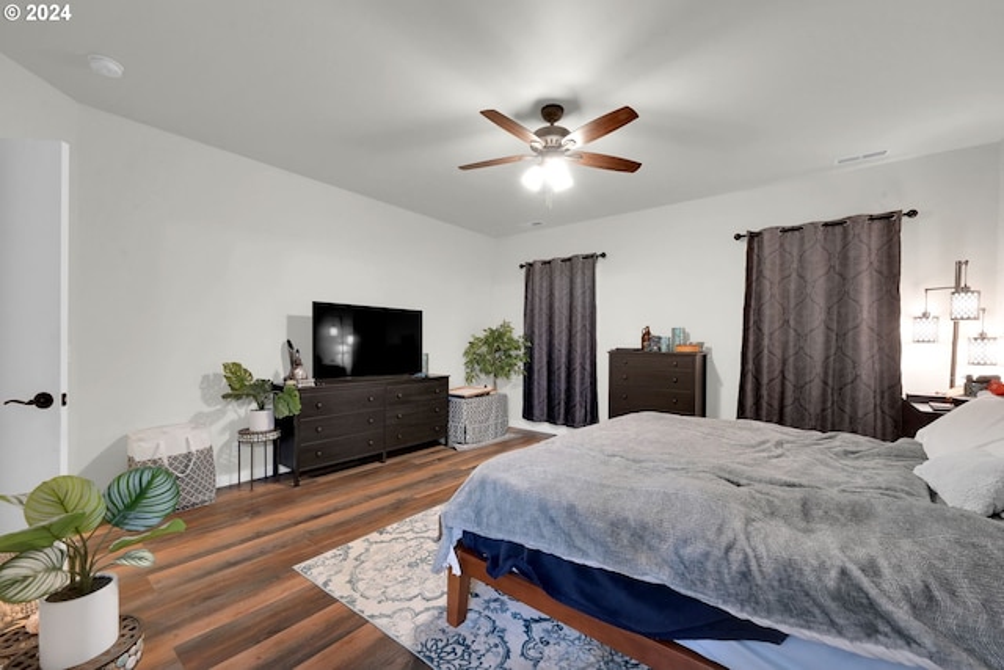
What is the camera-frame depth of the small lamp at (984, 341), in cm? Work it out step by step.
Edge pixels: (982, 308), (980, 366)
Physical size parallel to the image plane ≈ 40.6 cm
Size in pixels = sqrt((982 - 980)^2 + (366 - 308)^2) = 58 px
Focal length ≈ 410 px
Distance from the camera = focal length * physical size / size in pixels = 410 * 40.6 / 58 = 287.0 cm
